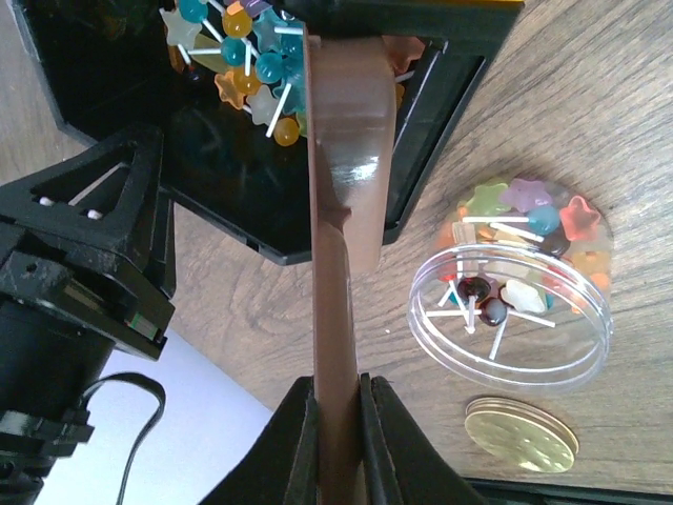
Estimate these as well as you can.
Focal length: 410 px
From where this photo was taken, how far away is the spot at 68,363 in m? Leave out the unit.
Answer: 0.152
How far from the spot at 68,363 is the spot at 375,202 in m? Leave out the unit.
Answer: 0.128
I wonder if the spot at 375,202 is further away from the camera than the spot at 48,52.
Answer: No.
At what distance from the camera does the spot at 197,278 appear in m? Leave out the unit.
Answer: 0.446
